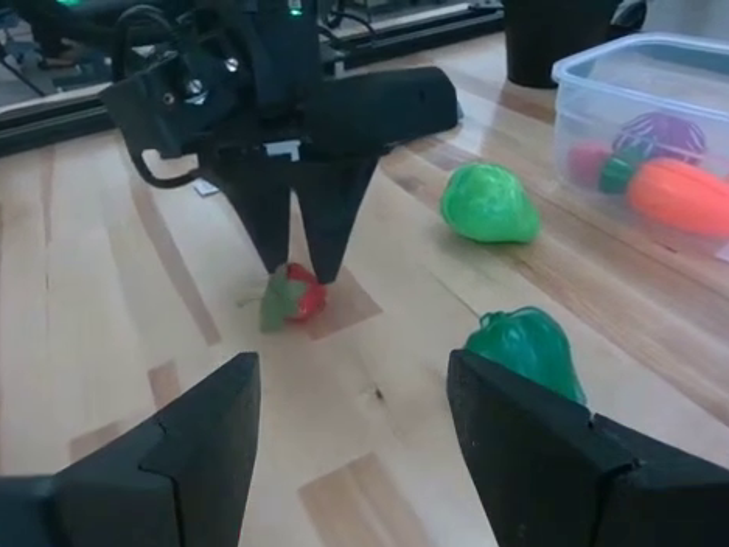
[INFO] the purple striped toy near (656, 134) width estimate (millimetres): 24
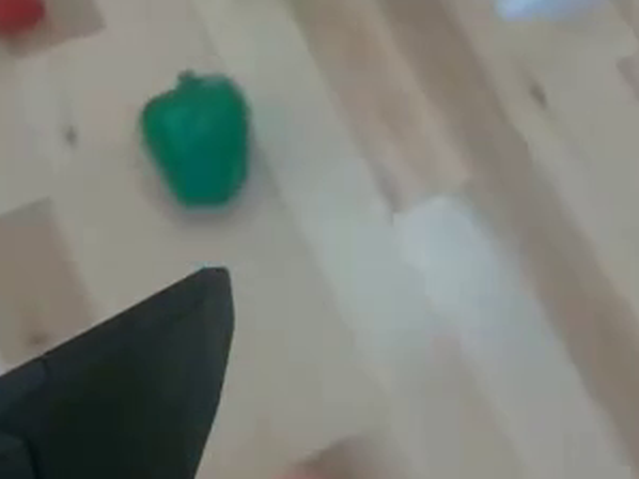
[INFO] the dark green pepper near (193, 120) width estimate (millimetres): 43
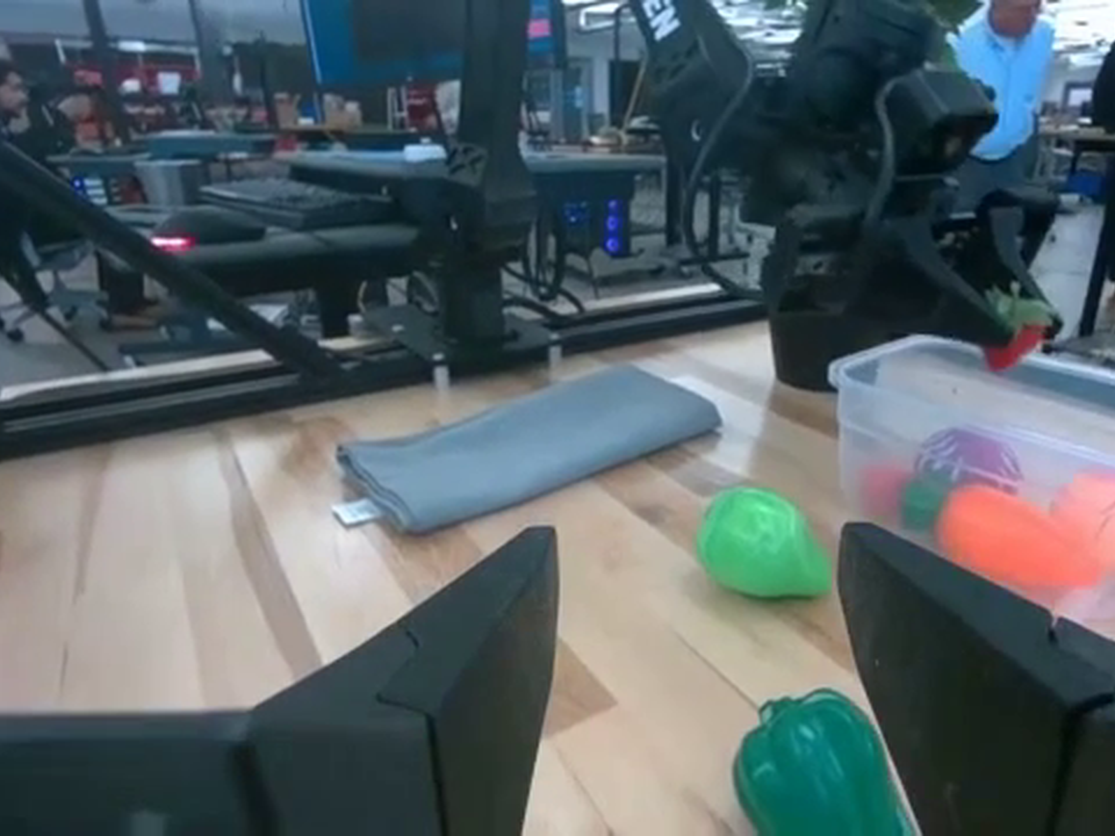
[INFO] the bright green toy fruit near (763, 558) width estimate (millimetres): 55
